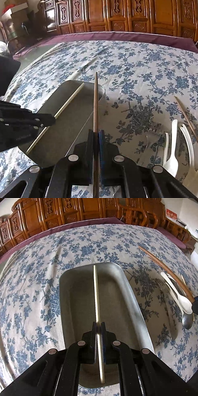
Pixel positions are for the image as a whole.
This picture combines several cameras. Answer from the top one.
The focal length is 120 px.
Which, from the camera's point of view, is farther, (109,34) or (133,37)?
(109,34)

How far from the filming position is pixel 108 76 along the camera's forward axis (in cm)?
38.6

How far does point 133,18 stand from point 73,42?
718mm

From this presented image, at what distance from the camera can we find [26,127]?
0.142 meters

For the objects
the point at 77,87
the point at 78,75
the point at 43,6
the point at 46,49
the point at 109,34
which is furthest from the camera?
the point at 43,6

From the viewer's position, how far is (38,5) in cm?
129.8

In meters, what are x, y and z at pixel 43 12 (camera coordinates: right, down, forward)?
(-0.800, -1.282, 1.358)

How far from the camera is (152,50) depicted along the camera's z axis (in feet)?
1.576

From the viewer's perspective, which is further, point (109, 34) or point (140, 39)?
point (109, 34)

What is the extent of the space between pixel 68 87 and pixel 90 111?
0.088 meters

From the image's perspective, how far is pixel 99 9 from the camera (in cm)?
107.5

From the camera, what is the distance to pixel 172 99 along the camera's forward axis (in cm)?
28.1

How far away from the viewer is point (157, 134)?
0.738 feet

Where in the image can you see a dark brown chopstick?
(95,100)

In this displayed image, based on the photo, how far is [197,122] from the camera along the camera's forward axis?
219 mm

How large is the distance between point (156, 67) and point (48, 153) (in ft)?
1.341

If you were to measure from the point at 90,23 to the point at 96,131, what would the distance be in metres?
1.410

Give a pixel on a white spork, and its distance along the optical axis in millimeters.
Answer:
(189, 149), 168 millimeters

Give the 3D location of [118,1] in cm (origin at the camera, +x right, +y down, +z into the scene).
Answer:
(20.1, -97.8, 94.6)
